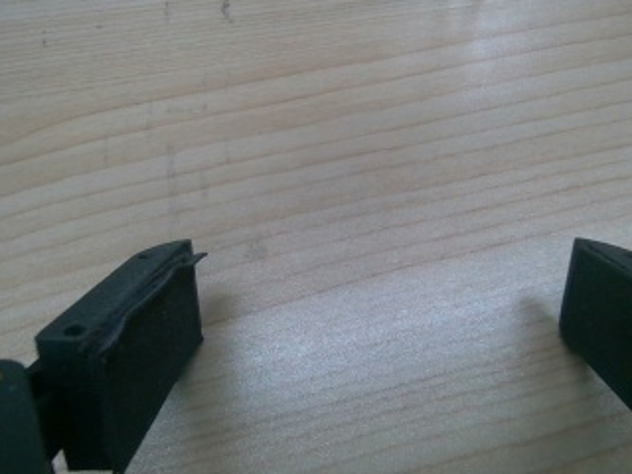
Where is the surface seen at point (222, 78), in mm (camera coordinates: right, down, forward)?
(-31, -53, 144)

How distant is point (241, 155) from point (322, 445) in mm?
82

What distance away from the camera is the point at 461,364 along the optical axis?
100 millimetres

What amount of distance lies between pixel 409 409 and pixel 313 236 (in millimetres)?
50

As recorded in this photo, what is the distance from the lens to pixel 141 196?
0.125 metres

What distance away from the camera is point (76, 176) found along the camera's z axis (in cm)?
12.9

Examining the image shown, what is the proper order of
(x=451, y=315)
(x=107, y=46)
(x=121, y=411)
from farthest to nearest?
(x=107, y=46)
(x=451, y=315)
(x=121, y=411)

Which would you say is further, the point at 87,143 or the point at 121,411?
the point at 87,143

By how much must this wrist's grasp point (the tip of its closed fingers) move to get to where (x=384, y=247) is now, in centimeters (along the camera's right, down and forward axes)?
(0.3, -0.5, 0.2)

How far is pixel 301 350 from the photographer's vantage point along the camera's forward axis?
104 millimetres

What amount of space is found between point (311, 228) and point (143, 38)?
0.098 m

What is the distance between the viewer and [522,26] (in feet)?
0.488

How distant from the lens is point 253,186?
0.125 metres

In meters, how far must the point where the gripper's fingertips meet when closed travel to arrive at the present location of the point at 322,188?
0.027

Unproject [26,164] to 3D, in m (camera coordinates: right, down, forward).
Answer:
(-0.087, -0.022, 0.132)

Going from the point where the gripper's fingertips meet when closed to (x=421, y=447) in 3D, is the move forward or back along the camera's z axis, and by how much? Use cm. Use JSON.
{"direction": "back", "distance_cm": 2.0}

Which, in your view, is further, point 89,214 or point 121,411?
point 89,214

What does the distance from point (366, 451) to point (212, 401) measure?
0.120 ft

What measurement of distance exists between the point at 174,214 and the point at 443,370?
82 mm

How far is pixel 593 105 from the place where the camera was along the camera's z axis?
13.1 centimetres

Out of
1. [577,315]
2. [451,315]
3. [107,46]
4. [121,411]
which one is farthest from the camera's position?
[107,46]

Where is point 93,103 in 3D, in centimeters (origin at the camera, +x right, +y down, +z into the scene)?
(-7.2, -4.3, 14.2)

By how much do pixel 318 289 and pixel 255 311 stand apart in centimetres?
1.7

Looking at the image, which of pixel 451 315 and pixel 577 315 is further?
pixel 451 315

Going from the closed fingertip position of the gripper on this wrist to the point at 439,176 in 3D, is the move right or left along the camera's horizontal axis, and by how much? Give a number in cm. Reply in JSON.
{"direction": "right", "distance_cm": 2.1}

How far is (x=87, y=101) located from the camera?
5.62 inches

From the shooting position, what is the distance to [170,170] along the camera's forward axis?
129 millimetres
